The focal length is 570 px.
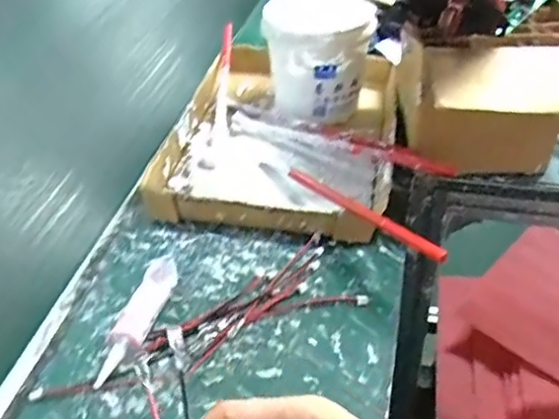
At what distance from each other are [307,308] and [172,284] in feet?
0.382

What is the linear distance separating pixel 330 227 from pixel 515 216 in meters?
0.224

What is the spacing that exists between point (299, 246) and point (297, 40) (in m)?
0.229

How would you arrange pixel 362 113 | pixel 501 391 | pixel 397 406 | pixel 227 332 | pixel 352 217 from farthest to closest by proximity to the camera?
pixel 397 406
pixel 501 391
pixel 362 113
pixel 352 217
pixel 227 332

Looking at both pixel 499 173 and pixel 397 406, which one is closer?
pixel 499 173

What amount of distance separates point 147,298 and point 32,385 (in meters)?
0.107

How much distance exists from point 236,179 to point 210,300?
0.164 meters

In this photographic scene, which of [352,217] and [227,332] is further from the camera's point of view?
[352,217]

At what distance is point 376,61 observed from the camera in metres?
0.756

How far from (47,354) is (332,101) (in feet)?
1.315

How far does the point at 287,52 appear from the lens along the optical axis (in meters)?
0.637

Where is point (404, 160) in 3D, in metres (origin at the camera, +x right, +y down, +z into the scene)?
(0.123, -0.048, 0.563)

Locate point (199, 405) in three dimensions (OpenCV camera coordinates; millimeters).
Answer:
(-58, 142, 416)

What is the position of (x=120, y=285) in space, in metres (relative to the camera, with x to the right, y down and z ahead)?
(-0.140, 0.067, 0.507)

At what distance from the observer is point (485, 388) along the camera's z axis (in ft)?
3.067

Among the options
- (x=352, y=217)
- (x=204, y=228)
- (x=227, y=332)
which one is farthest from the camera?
(x=204, y=228)

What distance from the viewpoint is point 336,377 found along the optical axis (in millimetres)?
428

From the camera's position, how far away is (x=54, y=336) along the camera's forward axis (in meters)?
0.471

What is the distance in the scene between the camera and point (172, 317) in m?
0.474

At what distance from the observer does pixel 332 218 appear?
0.521 m

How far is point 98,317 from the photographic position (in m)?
0.482

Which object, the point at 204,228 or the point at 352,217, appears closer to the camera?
the point at 352,217

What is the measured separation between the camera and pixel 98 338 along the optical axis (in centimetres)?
46.6
